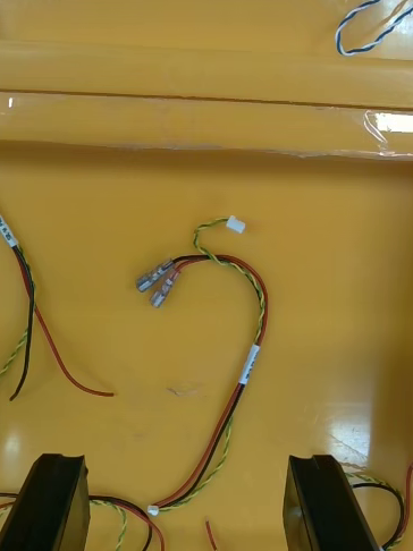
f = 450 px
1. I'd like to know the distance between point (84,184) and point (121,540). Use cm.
approx 21.4 cm
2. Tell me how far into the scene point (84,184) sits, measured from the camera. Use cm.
The depth is 21.0 cm.
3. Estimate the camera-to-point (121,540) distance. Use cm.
The camera is 27.5 cm from point (121,540).
